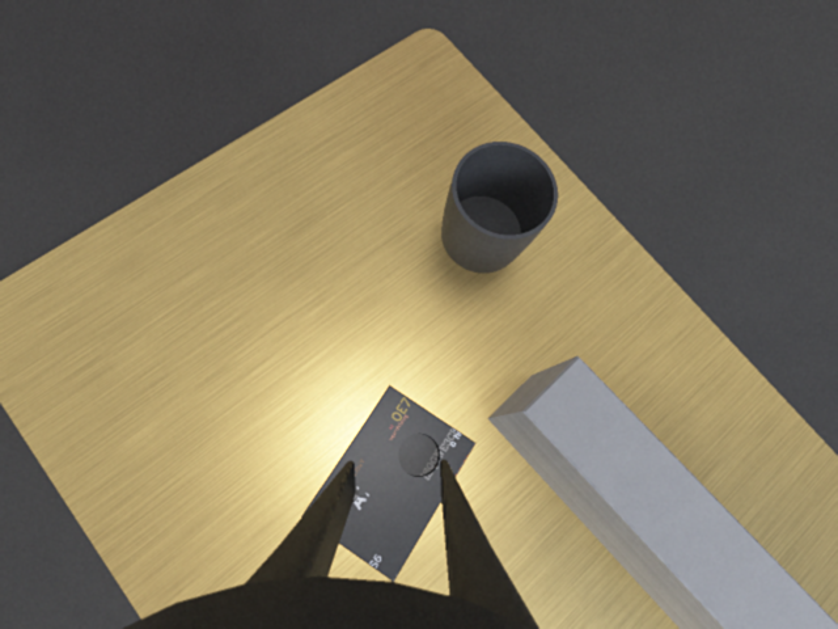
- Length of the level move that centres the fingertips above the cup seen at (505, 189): 4.8 inches
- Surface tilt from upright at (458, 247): 3 deg
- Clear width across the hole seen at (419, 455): 0.7 inches
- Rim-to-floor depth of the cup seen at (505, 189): 1.7 inches
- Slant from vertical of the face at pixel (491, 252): 1 deg
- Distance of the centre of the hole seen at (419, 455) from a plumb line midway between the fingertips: 0.5 inches
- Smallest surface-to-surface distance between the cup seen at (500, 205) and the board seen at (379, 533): 2.7 inches
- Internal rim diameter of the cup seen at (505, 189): 1.6 inches
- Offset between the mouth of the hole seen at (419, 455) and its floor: 0.3 inches
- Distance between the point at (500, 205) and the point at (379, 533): 6.5 inches
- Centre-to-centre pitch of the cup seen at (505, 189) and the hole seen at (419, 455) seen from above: 4.4 inches
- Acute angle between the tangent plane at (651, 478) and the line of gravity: 90 deg
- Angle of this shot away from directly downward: 16 deg
